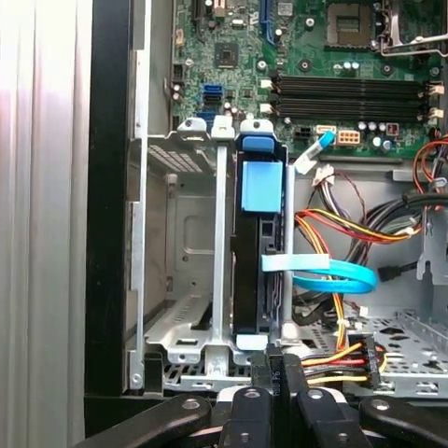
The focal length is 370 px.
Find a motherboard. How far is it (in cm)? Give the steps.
Position in the image: (298, 64)
Edge pixels: (172, 76), (440, 79)
Size in pixels = sqrt((440 - 172)**2 + (79 - 76)**2) = 268 px
Physical size ~ 24.5 cm
Depth = focal length * physical size / size in pixels = 370 * 24.5 / 268 = 33.8 cm
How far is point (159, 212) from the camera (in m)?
0.320
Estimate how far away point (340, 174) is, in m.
0.351
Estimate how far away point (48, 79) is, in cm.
35.3
